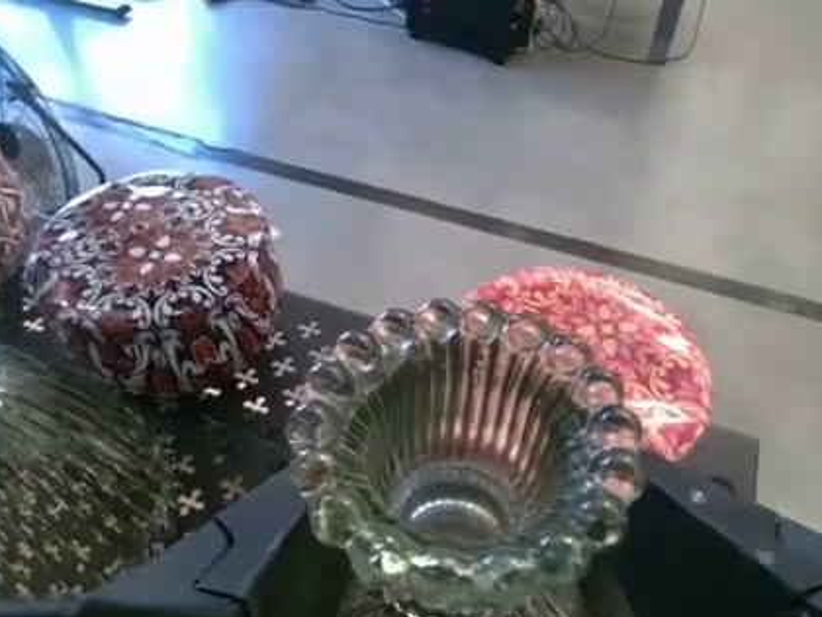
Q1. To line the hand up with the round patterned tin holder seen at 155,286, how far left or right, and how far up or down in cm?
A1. left: 7.5cm / up: 1.8cm

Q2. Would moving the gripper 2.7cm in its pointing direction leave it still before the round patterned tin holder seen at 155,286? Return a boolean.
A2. true

